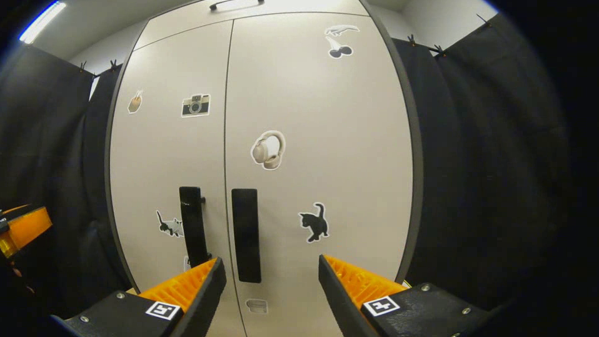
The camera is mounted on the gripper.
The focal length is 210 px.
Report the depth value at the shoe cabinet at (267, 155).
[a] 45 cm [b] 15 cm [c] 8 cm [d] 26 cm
d
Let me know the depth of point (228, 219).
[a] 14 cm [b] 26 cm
b
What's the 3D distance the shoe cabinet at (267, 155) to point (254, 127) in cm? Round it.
5 cm.
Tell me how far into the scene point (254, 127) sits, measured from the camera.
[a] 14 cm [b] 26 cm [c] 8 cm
b
